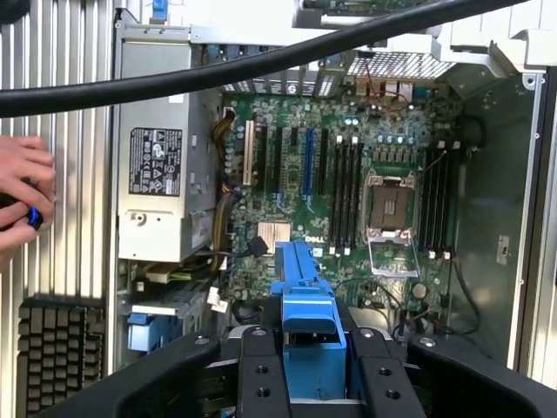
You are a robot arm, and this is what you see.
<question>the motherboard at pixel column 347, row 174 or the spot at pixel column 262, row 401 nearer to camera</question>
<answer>The spot at pixel column 262, row 401</answer>
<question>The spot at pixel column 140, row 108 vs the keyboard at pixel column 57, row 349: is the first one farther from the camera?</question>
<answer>No</answer>
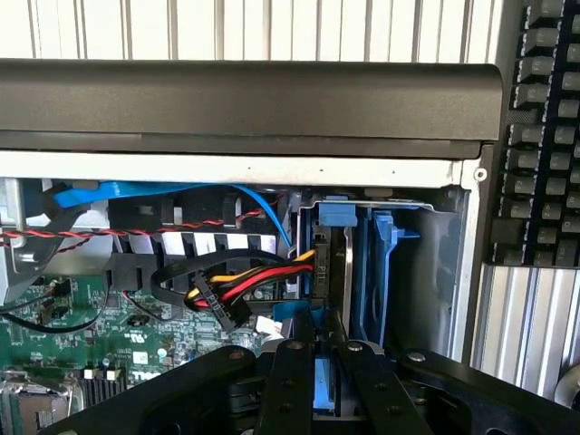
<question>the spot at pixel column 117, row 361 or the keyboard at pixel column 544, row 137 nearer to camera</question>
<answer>The keyboard at pixel column 544, row 137</answer>
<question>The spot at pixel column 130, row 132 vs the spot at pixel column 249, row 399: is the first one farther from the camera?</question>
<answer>Yes</answer>
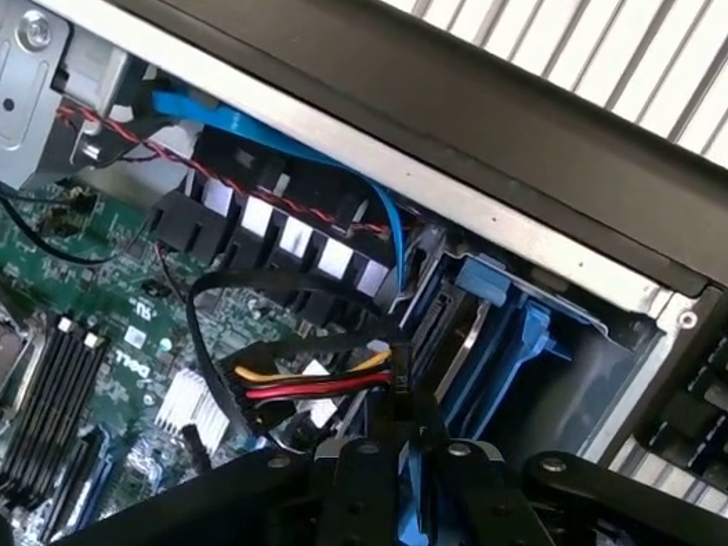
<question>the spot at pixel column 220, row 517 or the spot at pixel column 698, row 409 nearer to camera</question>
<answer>The spot at pixel column 220, row 517</answer>
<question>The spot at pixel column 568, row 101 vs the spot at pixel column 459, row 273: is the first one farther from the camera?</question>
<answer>No</answer>
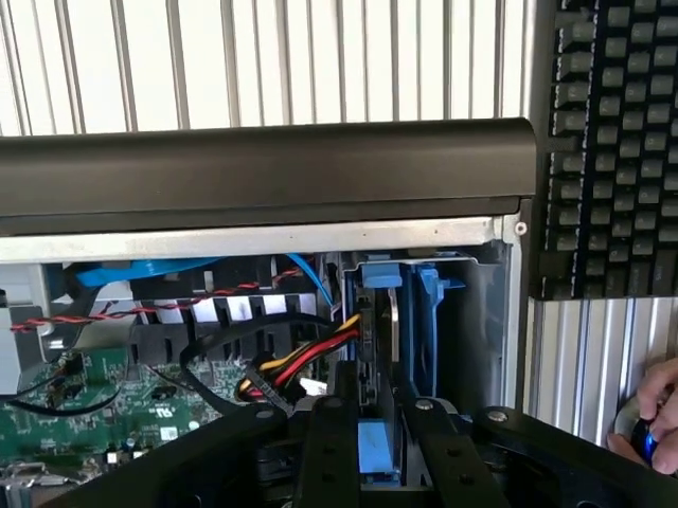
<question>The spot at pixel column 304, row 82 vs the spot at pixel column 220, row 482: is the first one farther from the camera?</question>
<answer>Yes</answer>
